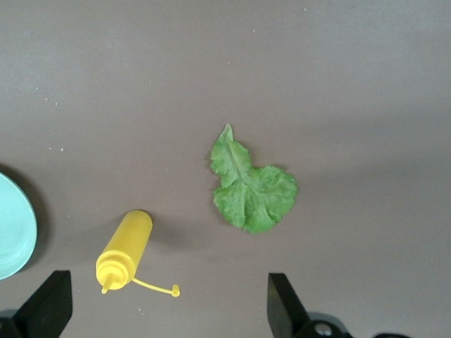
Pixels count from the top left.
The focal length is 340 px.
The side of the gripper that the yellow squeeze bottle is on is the left.
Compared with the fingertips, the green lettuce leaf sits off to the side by 10.2 cm right.
